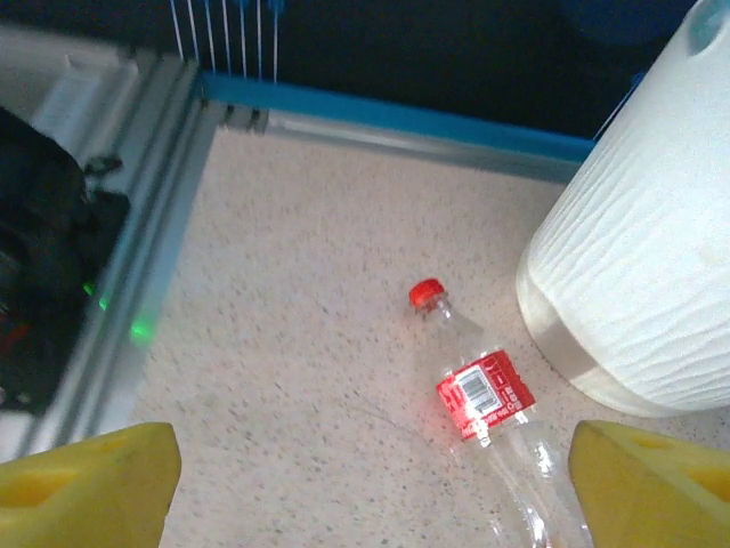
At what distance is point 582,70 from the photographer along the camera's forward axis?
51.5 cm

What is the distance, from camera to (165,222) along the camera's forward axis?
0.424m

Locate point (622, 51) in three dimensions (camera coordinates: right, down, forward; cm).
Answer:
(28.6, -25.4, 49.5)

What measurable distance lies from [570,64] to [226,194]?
0.414 meters

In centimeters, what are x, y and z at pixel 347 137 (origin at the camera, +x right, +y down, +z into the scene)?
(-2.3, -16.7, 53.0)

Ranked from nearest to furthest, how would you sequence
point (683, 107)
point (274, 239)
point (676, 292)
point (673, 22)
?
point (683, 107) → point (676, 292) → point (274, 239) → point (673, 22)

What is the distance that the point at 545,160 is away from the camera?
0.582m

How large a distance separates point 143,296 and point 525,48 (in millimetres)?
474

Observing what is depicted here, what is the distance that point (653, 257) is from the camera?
0.269 metres

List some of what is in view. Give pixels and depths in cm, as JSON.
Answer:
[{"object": "metal frame rail", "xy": [149, 183], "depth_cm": 42.9}, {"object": "bin", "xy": [639, 263], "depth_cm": 27.9}, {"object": "red label", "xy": [484, 394], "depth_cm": 31.9}]

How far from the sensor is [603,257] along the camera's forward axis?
306mm

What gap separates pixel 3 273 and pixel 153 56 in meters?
0.361

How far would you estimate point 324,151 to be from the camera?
19.32 inches

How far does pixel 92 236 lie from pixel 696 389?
485 mm

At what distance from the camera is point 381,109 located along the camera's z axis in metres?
0.560

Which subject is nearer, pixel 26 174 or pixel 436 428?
pixel 26 174

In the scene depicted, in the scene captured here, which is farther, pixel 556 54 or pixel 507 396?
pixel 556 54

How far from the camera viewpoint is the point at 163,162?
1.485ft
